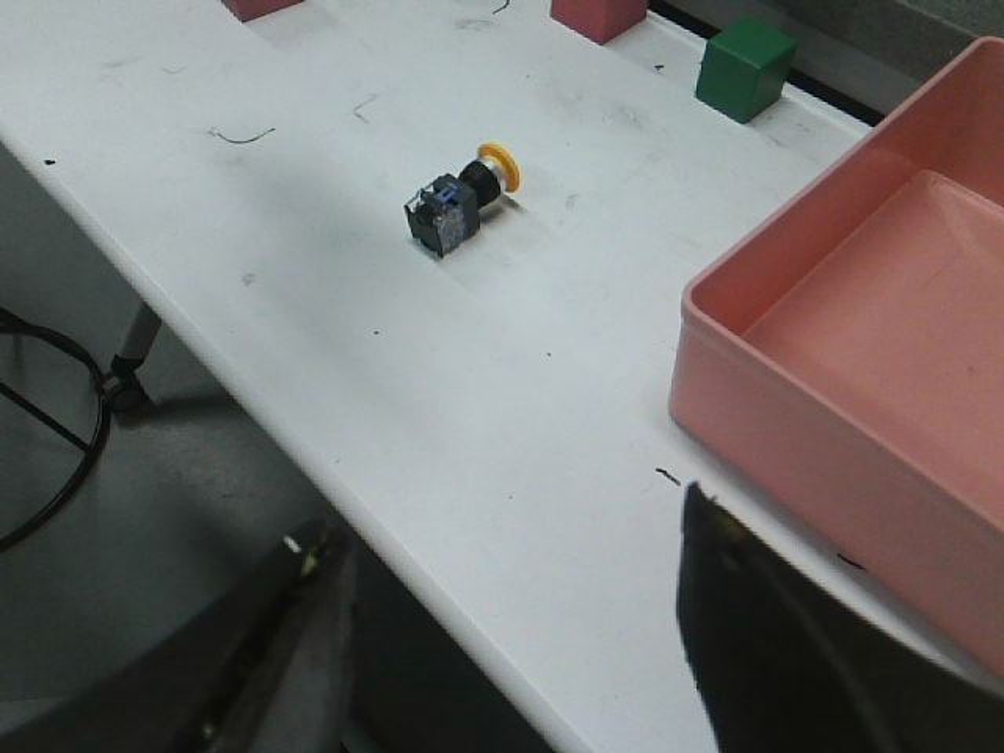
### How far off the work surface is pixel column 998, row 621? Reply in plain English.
It's 4.4 cm up.

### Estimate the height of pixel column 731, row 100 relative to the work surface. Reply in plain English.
It's 1.6 cm up.

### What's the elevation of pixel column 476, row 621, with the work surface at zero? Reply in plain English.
It's 0.0 cm up.

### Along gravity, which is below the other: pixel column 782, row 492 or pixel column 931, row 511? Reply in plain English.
It's pixel column 782, row 492.

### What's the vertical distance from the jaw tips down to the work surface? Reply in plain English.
The tips are 26.7 cm up.

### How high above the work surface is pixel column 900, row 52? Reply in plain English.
It's 6.4 cm up.

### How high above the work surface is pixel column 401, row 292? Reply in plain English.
Its height is 0.0 cm.

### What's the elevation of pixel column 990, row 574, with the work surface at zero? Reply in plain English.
Its height is 7.0 cm.

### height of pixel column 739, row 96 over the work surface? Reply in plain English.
Its height is 2.3 cm.

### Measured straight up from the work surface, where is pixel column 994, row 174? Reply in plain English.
It's 2.9 cm up.

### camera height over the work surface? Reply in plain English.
The camera is at 38.1 cm.

